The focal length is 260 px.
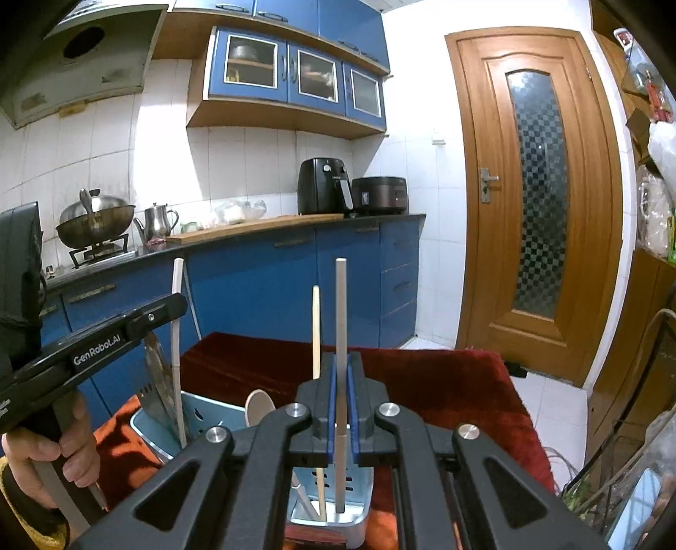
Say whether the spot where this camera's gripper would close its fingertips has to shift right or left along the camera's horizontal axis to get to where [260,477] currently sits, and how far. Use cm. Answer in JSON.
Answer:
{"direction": "left", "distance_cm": 2.0}

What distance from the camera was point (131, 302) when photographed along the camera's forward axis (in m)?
0.513

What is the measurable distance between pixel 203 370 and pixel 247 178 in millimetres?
1071

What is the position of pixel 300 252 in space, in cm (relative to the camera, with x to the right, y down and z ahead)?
(-13.1, -14.3, 88.0)

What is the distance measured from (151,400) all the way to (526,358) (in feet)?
5.038

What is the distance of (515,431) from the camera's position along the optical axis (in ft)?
0.710

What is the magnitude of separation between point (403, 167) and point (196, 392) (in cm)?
150.6

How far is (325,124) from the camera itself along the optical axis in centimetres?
118.6

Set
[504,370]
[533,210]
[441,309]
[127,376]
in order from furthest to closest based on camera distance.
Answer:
[441,309]
[533,210]
[127,376]
[504,370]

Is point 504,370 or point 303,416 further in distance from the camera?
point 504,370

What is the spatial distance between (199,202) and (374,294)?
0.942m

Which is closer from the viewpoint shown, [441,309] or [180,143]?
[180,143]

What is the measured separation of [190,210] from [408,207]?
3.861 ft

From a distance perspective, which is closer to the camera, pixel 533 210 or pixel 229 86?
pixel 229 86

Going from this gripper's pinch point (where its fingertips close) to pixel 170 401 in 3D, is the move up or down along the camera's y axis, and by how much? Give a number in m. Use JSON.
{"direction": "down", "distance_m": 0.059}

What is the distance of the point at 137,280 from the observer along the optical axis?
517 millimetres

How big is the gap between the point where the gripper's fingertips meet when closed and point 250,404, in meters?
0.067

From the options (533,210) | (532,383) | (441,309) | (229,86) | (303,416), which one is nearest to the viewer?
(303,416)

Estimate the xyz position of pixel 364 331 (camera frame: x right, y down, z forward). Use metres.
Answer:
(0.126, 0.182, 1.248)

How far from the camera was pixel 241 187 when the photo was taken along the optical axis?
114.6cm

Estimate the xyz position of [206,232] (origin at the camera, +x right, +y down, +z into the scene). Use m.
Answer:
(-0.363, -0.167, 0.632)

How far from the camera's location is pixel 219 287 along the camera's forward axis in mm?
699

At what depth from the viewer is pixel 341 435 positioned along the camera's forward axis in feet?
0.377

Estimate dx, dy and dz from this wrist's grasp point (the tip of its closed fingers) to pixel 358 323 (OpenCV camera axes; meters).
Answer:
(0.088, 0.100, 1.067)

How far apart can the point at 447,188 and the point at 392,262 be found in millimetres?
518

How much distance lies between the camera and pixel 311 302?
0.964 metres

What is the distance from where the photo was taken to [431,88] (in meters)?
1.059
